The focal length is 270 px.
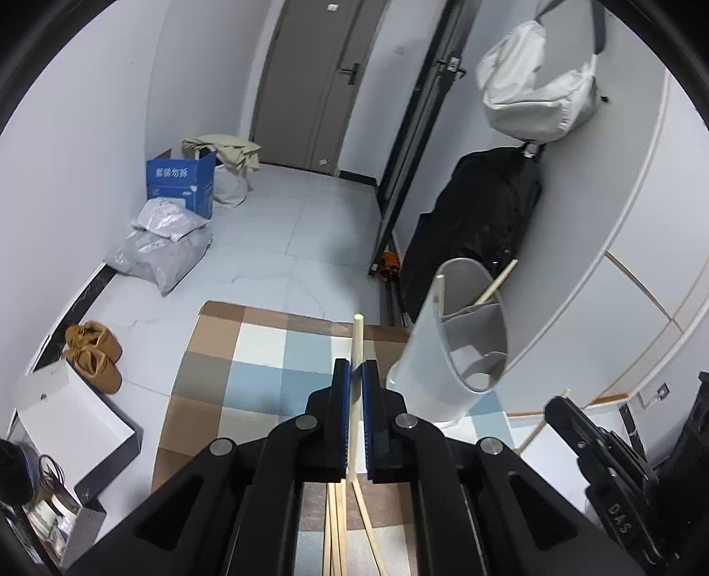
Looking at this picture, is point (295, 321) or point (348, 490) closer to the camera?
point (348, 490)

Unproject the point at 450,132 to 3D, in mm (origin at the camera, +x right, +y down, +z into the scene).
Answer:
(392, -689, 902)

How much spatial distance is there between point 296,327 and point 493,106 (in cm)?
48.9

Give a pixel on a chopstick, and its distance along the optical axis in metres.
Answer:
(357, 337), 0.129 metres

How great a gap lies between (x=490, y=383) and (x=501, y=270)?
341mm

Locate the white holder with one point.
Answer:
[452,350]

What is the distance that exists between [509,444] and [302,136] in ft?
8.243

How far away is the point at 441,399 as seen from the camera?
9.86 inches

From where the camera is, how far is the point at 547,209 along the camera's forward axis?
1.412ft

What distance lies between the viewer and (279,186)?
1.827 meters

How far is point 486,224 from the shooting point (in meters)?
0.455

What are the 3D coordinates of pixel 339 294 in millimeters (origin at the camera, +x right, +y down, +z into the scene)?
(-57, -30, 1110)

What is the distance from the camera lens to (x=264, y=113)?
1.876 metres

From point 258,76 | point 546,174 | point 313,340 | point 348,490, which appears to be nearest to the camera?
point 348,490

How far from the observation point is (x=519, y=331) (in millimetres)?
483

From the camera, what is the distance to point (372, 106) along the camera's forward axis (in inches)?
74.11

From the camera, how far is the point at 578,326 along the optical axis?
0.423 meters

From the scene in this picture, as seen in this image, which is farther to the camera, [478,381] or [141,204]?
[141,204]

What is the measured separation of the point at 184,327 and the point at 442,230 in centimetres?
81.6
